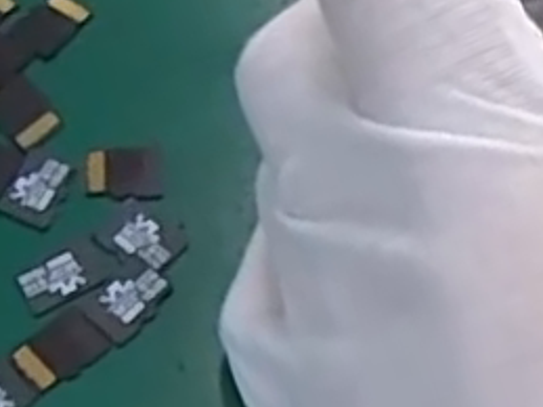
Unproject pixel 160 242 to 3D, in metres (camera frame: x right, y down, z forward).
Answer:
(-0.020, 0.007, 0.221)

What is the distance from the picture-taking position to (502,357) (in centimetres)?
13.4

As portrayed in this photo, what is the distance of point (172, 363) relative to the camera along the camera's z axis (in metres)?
0.209

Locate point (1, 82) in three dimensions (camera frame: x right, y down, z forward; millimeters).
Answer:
(-53, -23, 239)

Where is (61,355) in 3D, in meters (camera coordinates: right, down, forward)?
(-0.037, 0.026, 0.209)

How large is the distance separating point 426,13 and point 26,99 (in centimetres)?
11.3

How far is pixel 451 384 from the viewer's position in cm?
13.9

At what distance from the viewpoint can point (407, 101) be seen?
5.65 inches

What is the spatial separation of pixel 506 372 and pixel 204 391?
8.3cm

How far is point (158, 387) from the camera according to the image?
0.678 ft

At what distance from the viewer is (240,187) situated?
226 mm

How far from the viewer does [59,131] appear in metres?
0.233

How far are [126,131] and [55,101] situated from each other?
16 millimetres

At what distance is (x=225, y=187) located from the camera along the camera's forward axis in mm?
227

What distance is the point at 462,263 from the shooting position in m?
0.138

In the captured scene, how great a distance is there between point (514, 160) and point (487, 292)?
1.5cm

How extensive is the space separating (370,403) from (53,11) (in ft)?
0.424
